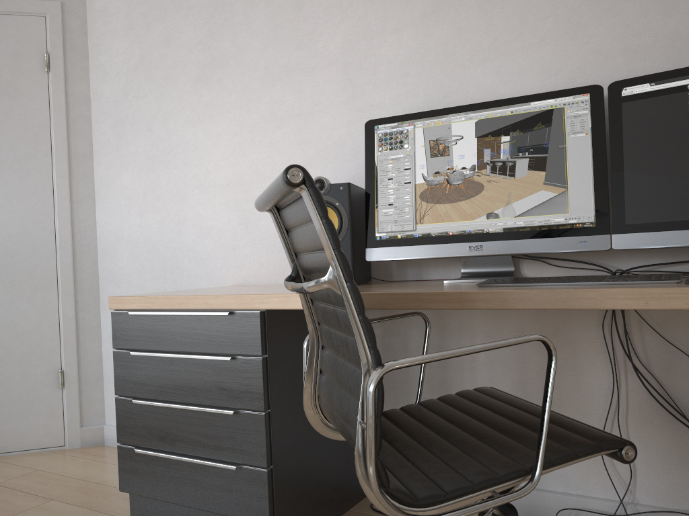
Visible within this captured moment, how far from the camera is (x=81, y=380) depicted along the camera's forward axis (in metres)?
2.85

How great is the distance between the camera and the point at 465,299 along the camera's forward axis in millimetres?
1333

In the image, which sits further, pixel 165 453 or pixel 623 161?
pixel 165 453

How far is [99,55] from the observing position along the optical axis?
2.84 meters

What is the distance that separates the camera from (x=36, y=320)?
2.81 m

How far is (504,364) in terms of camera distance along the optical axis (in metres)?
1.89

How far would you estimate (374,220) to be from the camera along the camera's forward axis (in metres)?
1.90

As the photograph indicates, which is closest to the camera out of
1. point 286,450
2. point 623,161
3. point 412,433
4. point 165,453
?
point 412,433

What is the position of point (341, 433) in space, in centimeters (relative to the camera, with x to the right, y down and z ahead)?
(-1, 37, 125)

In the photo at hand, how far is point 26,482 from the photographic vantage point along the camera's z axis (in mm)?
2392

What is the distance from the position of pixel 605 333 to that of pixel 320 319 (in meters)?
0.90

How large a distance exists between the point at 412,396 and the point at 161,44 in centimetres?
185

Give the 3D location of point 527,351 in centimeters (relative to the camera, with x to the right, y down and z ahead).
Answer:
(57, 29, 185)

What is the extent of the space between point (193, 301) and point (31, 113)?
1688 mm

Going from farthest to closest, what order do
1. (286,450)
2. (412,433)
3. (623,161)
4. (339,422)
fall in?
(286,450)
(623,161)
(412,433)
(339,422)

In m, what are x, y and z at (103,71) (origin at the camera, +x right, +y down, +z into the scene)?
(-1.15, -0.89, 2.83)

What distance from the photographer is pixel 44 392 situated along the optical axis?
111 inches

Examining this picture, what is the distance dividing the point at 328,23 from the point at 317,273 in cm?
132

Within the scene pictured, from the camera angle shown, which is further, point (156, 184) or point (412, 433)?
point (156, 184)

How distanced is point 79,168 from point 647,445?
2.62m

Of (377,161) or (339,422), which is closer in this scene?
(339,422)

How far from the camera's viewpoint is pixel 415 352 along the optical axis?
6.71 feet

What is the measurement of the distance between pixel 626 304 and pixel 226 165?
1.72 meters
